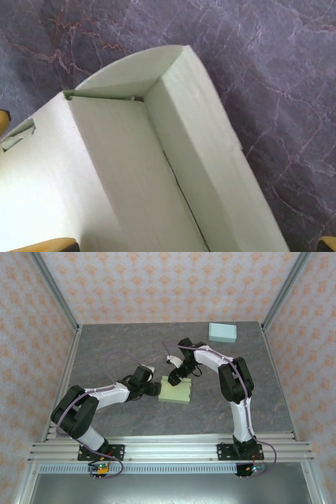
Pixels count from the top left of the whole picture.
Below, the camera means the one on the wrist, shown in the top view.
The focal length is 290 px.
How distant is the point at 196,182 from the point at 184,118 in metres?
0.024

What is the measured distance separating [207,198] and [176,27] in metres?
0.069

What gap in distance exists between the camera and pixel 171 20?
0.391 feet

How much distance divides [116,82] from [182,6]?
0.140 ft

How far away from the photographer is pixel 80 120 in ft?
0.307

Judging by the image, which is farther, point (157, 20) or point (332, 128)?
point (157, 20)

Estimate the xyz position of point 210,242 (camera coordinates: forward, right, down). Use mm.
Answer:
(104, 16, 44)

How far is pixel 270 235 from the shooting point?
0.090 metres

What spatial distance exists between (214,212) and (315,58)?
63mm

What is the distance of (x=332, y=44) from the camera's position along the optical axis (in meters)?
0.091

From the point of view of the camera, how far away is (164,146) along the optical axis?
4.43 inches

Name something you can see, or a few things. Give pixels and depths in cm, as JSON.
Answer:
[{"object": "raised side wall", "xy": [199, 160], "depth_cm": 10.2}]

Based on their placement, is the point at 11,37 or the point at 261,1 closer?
the point at 261,1

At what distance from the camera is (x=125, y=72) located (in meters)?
0.100

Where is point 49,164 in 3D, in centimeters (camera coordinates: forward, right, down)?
(9.8, -3.9, 1.3)

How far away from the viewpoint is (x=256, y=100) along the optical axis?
10.4 centimetres

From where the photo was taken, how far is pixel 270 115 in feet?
0.333

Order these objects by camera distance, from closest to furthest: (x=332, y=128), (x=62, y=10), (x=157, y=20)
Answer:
(x=332, y=128)
(x=157, y=20)
(x=62, y=10)
